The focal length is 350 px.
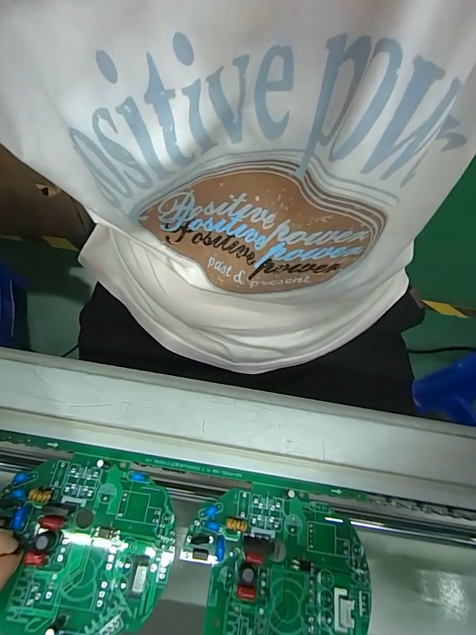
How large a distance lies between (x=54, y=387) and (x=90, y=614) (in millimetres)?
117

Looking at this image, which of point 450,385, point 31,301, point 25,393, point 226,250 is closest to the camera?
point 25,393

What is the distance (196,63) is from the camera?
0.16 meters

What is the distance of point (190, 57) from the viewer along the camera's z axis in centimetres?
16.0

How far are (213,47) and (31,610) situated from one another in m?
0.28

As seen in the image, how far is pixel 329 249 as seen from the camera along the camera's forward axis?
205mm

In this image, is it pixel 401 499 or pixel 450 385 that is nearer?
pixel 401 499

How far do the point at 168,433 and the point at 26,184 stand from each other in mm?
1064

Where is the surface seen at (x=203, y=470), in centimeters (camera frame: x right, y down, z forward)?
(-2.1, 9.1, 20.1)

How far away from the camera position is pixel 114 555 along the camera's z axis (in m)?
0.17

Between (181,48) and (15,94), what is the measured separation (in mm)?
108

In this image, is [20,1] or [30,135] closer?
[20,1]

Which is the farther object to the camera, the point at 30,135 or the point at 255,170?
the point at 30,135

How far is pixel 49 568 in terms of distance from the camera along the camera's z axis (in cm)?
16.7

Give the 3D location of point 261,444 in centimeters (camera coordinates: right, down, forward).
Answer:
(1.3, 7.4, 20.1)

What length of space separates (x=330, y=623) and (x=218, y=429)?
4.37 inches

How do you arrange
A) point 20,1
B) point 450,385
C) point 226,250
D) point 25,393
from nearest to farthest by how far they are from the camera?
point 20,1
point 25,393
point 226,250
point 450,385

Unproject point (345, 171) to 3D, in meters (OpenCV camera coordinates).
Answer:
(0.048, -0.065, 0.160)

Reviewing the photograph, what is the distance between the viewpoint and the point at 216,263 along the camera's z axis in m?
0.26

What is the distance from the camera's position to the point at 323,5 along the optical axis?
13.8cm

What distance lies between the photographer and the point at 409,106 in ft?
0.46

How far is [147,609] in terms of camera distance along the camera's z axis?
0.539ft
